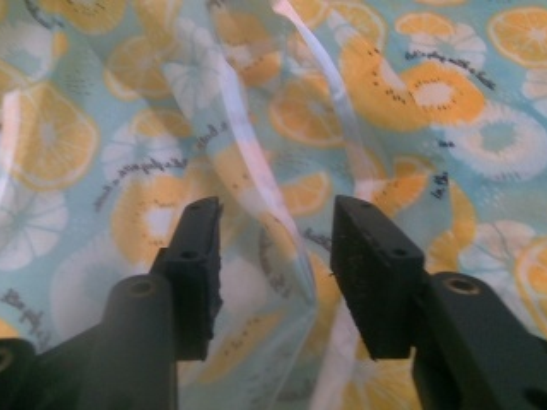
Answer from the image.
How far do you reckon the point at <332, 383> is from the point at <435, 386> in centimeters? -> 4.6 cm
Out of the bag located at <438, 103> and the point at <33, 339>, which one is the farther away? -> The bag located at <438, 103>
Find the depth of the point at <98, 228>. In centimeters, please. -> 15.0 cm
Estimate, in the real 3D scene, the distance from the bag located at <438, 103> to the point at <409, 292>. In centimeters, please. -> 14.7 cm
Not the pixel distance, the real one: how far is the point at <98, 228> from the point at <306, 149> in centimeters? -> 9.6 cm
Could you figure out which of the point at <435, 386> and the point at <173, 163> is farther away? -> The point at <173, 163>
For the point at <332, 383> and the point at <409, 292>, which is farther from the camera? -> The point at <332, 383>
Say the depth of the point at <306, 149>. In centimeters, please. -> 16.7 cm
